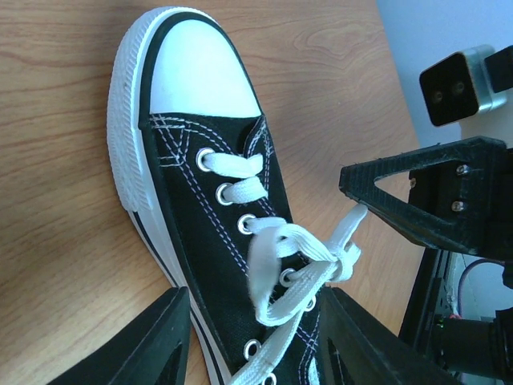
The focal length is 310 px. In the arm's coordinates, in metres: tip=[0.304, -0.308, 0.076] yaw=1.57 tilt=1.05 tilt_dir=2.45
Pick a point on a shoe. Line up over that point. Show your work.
Shoe: at (200, 186)
Going straight down, the gripper lands at: (145, 301)
Offset right in the image ≈ -0.002 m
Offset up in the image ≈ 0.045 m
Image right, in the arm's axes = (cos(yaw), sin(yaw)) = (cos(1.57), sin(1.57)) = (0.001, 1.000)
Image up, in the arm's axes = (-sin(yaw), cos(yaw)) = (-1.000, 0.001)
Move = offset right × image right + offset up × image up = -0.002 × (0.001, 1.000) + 0.045 × (-1.000, 0.001) = (-0.045, -0.002) m
Target = tip + move = (0.304, -0.308) + (-0.045, -0.002) = (0.259, -0.310) m
Length of the move = √((-0.045)² + (-0.002)²) = 0.045 m
Already lined up (within 0.02 m)? 0.045 ≥ 0.02, so no
